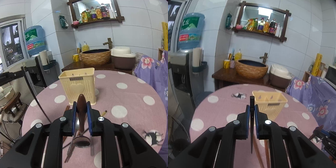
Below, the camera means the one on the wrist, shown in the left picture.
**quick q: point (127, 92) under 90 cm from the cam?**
yes

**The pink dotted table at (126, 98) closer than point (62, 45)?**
yes

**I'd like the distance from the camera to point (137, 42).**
about 78.0 cm

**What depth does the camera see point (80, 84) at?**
about 30.9 cm

